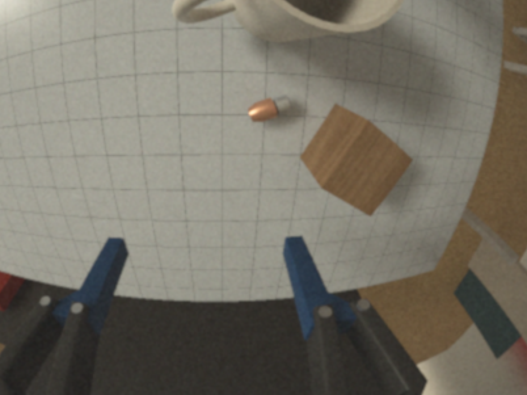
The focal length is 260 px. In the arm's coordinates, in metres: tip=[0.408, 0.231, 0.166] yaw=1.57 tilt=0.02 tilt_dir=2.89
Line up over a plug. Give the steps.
Plug: pixel (269, 108)
Spot straight below the gripper: (210, 152)
Offset right in the picture ~ 0.046 m
Offset up in the picture ~ 0.042 m
Picture right, in the arm's axes = (cos(yaw), sin(yaw)) = (cos(1.57), sin(1.57)) = (0.001, 1.000)
Picture up, in the arm's axes = (-sin(yaw), cos(yaw)) = (-1.000, 0.001)
Move = offset right * picture right + offset up * picture up = 0.046 * (0.001, 1.000) + 0.042 * (-1.000, 0.001) = (-0.042, 0.046) m
Goal = tip + move = (0.408, 0.231) + (-0.042, 0.046) = (0.366, 0.277) m
Distance to move = sqrt((-0.042)**2 + 0.046**2) = 0.062 m
Lined up already (within 0.02 m)? 0.062 >= 0.02, so no
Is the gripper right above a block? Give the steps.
Block: pixel (354, 160)
Spot straight below the gripper: (210, 152)
Offset right in the picture ~ 0.103 m
Offset up in the picture ~ 0.016 m (as if seen from straight overhead; perspective puts the point's pixel below the landing spot)
Picture right, in the arm's axes = (cos(yaw), sin(yaw)) = (cos(1.57), sin(1.57)) = (0.001, 1.000)
Picture up, in the arm's axes = (-sin(yaw), cos(yaw)) = (-1.000, 0.001)
Move = offset right * picture right + offset up * picture up = 0.103 * (0.001, 1.000) + 0.016 * (-1.000, 0.001) = (-0.016, 0.103) m
Goal = tip + move = (0.408, 0.231) + (-0.016, 0.103) = (0.392, 0.334) m
Distance to move = sqrt((-0.016)**2 + 0.103**2) = 0.104 m
Lined up (within 0.02 m)? 0.104 >= 0.02, so no
